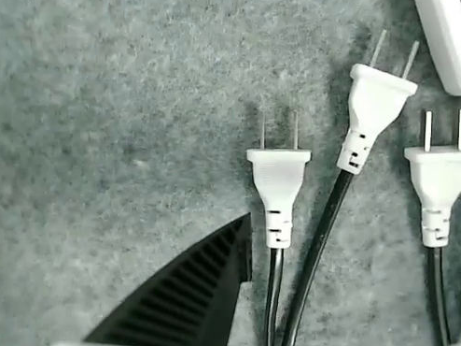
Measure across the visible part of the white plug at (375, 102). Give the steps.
Physical size ≈ 1.9 cm
Endpoints: (352, 87), (396, 117)
Apparent size = sqrt((396 - 352)^2 + (117 - 87)^2) = 53 px
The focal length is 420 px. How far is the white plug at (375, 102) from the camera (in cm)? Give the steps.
Depth = focal length * physical size / apparent size = 420 * 1.9 / 53 = 15.1 cm
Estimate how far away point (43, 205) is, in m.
0.175
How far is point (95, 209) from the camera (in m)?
0.174
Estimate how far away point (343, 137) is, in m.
0.164
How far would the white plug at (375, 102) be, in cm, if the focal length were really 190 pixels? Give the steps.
Depth = focal length * physical size / apparent size = 190 * 1.9 / 53 = 6.8 cm
